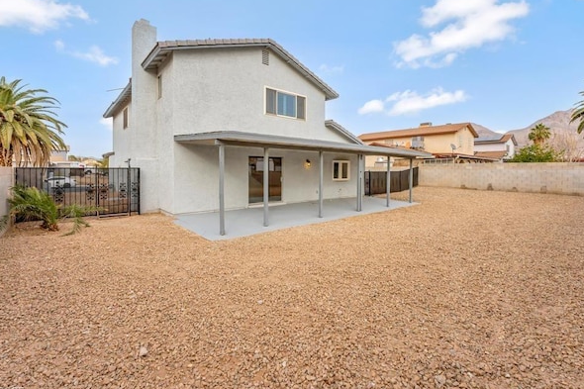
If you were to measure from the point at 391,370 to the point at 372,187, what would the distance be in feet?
54.8

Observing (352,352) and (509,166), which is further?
(509,166)

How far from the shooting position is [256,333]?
3060mm

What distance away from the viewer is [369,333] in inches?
121

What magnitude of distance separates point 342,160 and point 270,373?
548 inches

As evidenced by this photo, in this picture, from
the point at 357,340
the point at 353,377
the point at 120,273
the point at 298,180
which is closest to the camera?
the point at 353,377

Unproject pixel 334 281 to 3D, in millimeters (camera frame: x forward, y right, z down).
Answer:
(4473, 663, 1381)

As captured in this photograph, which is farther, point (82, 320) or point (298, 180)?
point (298, 180)

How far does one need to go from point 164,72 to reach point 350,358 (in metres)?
11.2

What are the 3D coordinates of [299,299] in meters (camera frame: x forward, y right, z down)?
(3.85, 0.10, 1.44)

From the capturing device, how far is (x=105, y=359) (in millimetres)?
2571

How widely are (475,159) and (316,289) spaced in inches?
1363

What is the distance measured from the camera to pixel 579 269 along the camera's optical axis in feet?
16.8

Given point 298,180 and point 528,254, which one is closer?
point 528,254

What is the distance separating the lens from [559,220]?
966 centimetres

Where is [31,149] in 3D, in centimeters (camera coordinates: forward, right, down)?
(1004, -958, -163)

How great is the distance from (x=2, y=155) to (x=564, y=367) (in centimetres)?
1451

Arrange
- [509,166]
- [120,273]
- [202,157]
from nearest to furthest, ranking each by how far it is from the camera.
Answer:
[120,273]
[202,157]
[509,166]

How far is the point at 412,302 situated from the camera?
150 inches

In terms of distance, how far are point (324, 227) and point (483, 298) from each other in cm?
492

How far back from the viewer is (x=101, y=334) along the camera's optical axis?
117 inches

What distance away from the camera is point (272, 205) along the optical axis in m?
12.3

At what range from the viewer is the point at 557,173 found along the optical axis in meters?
16.9
